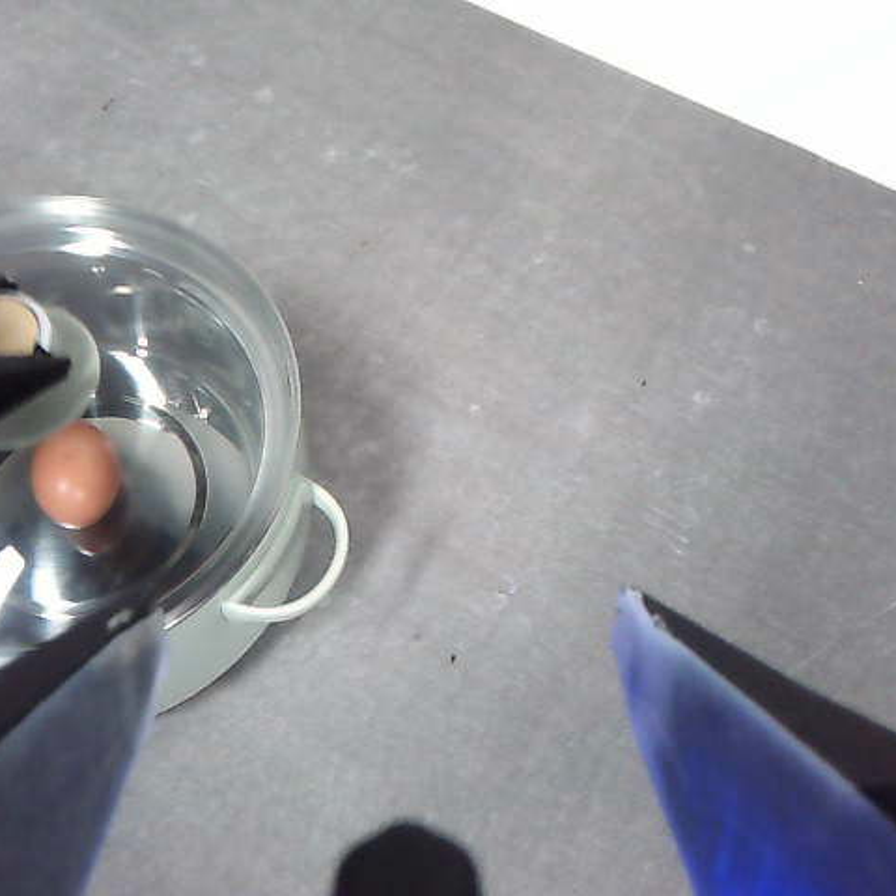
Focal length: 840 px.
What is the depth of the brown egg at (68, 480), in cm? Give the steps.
True size ≈ 4.3 cm
Opposite edges: (36, 497), (116, 457)
Apparent size = √((116 - 36)² + (497 - 457)²) = 89 px
Distance = focal length × true size / apparent size = 840 × 4.3 / 89 = 40.6 cm
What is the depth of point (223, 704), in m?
0.462
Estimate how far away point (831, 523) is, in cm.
54.3
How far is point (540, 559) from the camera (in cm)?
51.6
